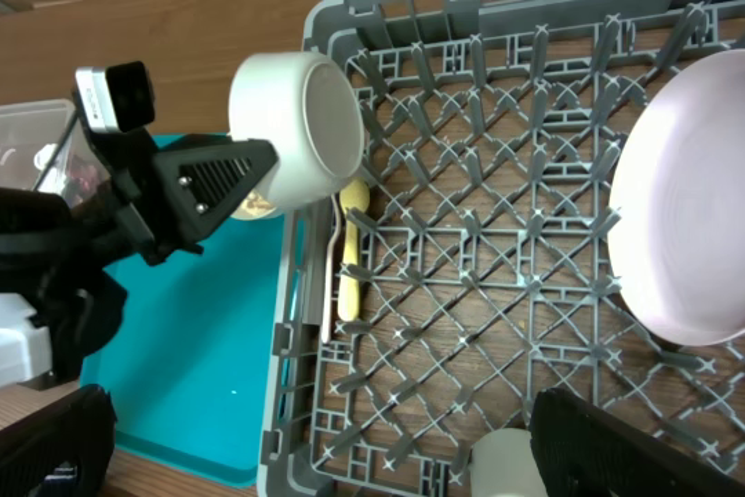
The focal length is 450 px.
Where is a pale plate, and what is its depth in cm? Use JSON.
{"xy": [693, 207], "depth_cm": 30.3}
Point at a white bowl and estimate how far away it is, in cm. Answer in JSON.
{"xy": [291, 124], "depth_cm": 28.5}
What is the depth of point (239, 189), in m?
0.296
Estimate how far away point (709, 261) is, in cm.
28.9
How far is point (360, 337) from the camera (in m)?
0.463
